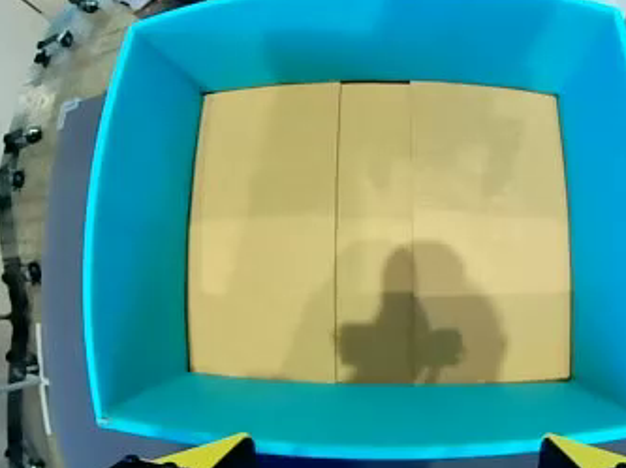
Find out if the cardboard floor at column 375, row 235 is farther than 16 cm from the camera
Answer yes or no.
yes

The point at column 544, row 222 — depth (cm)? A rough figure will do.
31 cm

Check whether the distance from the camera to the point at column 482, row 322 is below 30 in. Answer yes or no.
yes

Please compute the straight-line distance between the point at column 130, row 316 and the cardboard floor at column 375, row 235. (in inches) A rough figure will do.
8 in

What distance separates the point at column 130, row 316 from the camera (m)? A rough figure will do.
0.28 m

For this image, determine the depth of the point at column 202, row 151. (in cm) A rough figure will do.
39 cm

